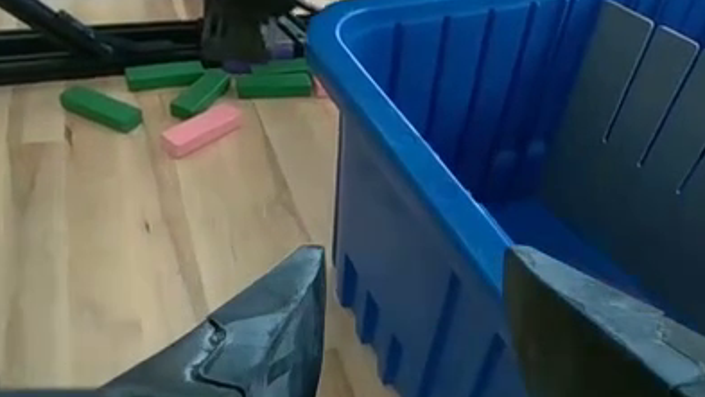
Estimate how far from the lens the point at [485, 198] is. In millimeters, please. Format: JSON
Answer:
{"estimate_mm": 441}
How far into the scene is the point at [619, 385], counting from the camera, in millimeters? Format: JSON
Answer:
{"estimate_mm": 67}
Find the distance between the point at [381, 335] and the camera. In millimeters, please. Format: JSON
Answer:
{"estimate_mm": 353}
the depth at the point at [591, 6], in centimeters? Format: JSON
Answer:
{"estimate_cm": 36.5}
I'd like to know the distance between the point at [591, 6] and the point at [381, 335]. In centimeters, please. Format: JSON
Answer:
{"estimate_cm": 24.8}
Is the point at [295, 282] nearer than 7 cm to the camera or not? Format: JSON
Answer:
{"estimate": false}
